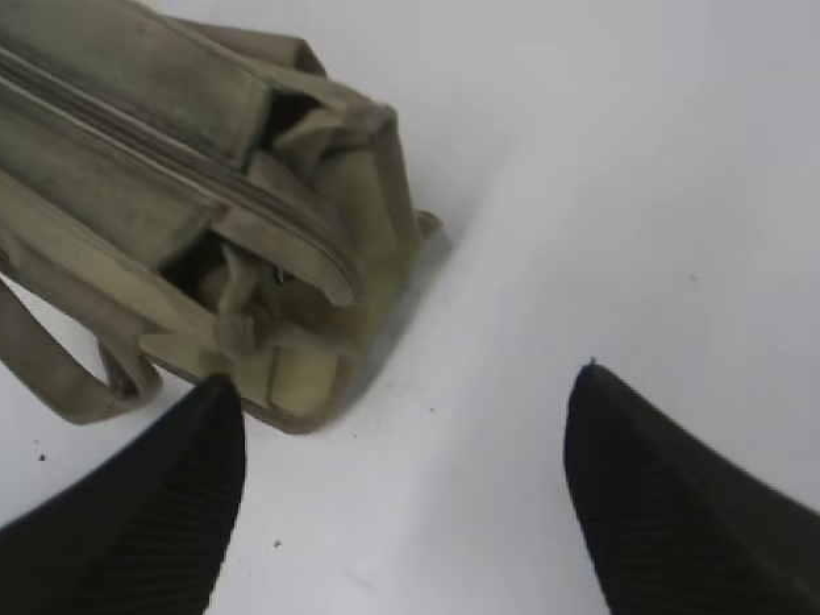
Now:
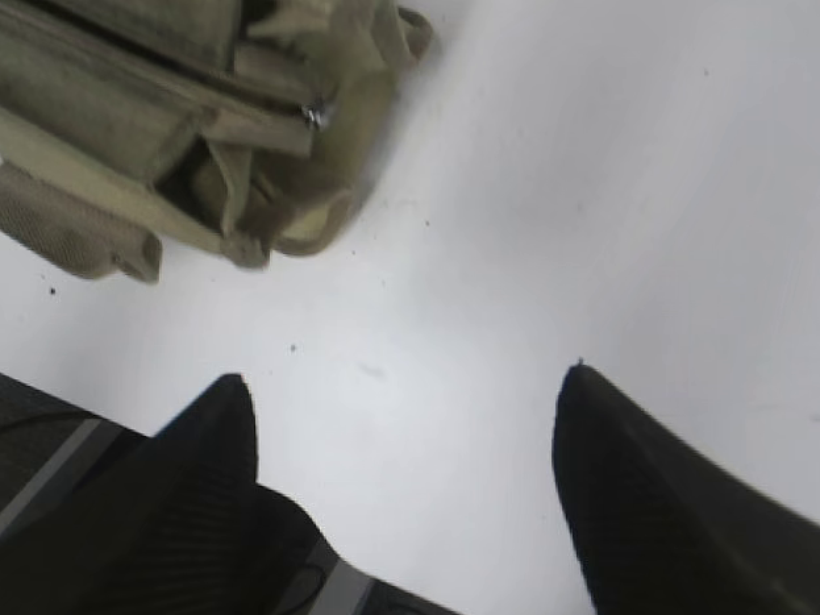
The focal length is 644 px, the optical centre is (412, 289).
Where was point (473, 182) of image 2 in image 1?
[480, 369]
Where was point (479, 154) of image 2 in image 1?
[487, 342]
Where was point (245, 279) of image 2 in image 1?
hidden
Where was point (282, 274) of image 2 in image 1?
[276, 452]
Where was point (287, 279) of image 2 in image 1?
[281, 459]
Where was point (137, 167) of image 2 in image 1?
[145, 253]
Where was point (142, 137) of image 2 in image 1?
[157, 225]
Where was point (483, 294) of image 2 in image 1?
[490, 488]
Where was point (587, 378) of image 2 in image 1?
on the gripper
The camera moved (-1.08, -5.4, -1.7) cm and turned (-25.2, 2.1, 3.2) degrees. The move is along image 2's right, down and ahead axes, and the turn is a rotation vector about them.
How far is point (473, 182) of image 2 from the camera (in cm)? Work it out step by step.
Match in image 1: (480, 369)
Lens distortion: small
Without the rotation = (480, 369) rotated by (25.2, -2.1, -3.2) degrees = (455, 75)
Parallax in y = 75 - 182 = -107 px
Pixels from centre = 75 - 289 = -214 px
Depth = (focal length * move down - pixels from centre * move ahead) / parallax = (644 * (-5.4) - (-214) * (-1.7)) / (-107) = (-3477.6 - 363.8) / (-107) = -3841.4 / (-107) = 35.9 cm
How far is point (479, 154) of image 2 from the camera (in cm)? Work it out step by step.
Match in image 1: (487, 342)
Lens distortion: small
Without the rotation = (487, 342) rotated by (25.2, -2.1, -3.2) degrees = (462, 45)
Parallax in y = 45 - 154 = -109 px
Pixels from centre = 45 - 289 = -244 px
Depth = (focal length * move down - pixels from centre * move ahead) / parallax = (644 * (-5.4) - (-244) * (-1.7)) / (-109) = (-3477.6 - 414.8) / (-109) = -3892.4 / (-109) = 35.7 cm
